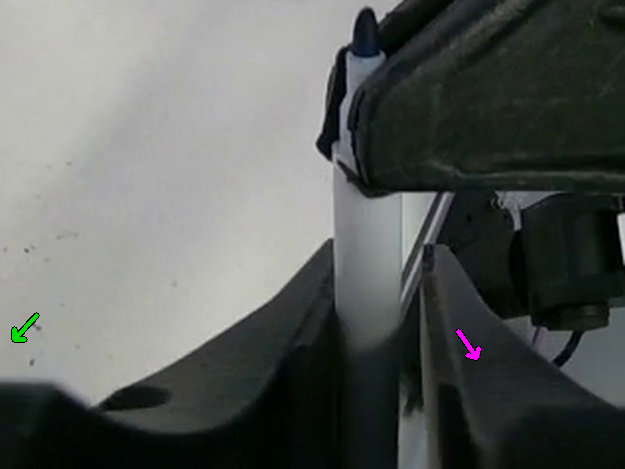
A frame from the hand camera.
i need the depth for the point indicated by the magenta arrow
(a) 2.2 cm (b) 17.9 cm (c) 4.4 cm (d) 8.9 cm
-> d
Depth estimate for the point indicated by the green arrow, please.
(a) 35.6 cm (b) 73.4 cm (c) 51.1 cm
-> a
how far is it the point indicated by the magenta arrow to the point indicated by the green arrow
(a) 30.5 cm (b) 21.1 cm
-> a
